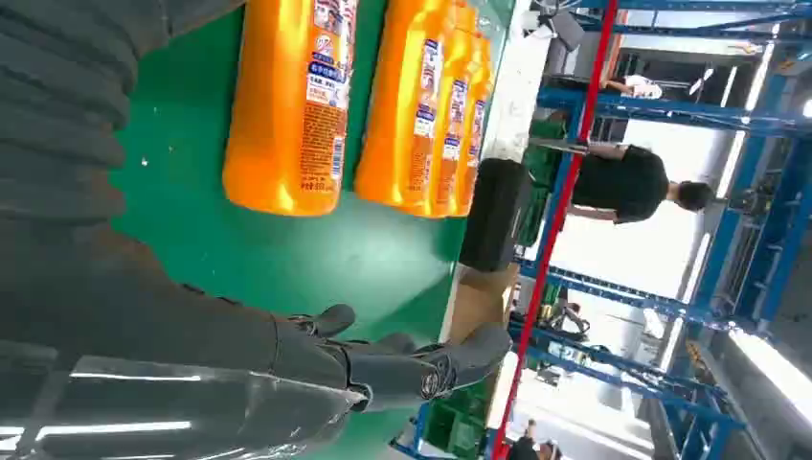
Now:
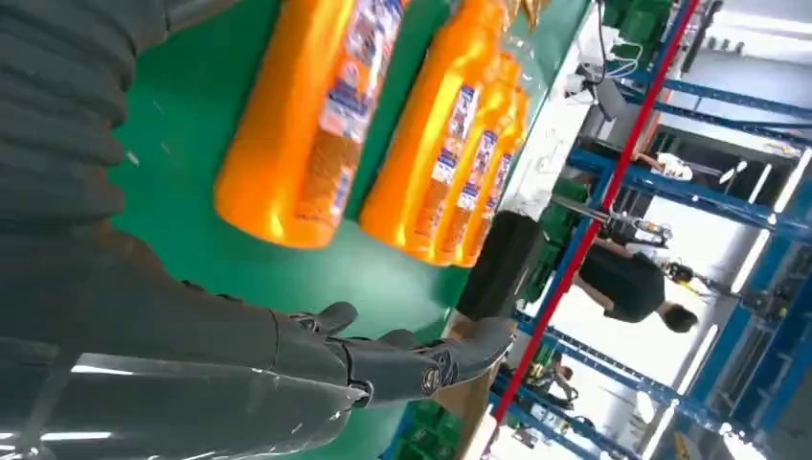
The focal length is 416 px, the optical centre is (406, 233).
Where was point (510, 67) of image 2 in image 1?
[467, 14]
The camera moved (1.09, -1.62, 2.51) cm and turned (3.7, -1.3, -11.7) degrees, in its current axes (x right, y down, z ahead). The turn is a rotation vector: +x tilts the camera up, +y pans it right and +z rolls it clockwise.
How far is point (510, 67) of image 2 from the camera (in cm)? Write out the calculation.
Match in image 1: (467, 14)
Lens distortion: small
Without the rotation = (467, 14) rotated by (-3.7, 1.3, 11.7) degrees = (514, 63)
Shift in x = 514 - 510 = 4 px, too small to triangulate
Depth ≈ 48.6 cm
